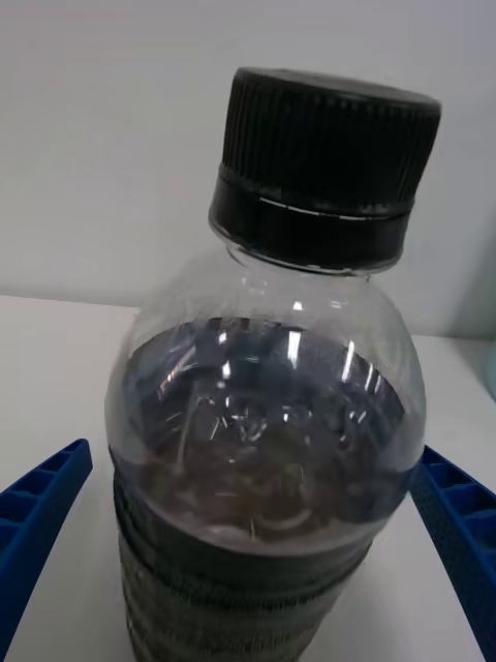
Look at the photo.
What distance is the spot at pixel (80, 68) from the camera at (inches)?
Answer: That's 9.4 inches.
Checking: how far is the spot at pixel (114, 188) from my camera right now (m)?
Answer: That's 0.282 metres.
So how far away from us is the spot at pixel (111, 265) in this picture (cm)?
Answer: 31.7 centimetres or so.
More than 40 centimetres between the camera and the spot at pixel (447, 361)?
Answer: no
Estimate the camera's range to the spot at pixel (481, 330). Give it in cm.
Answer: It's 35.6 centimetres away.
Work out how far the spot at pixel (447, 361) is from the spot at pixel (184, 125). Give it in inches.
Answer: Best guess: 10.5 inches.
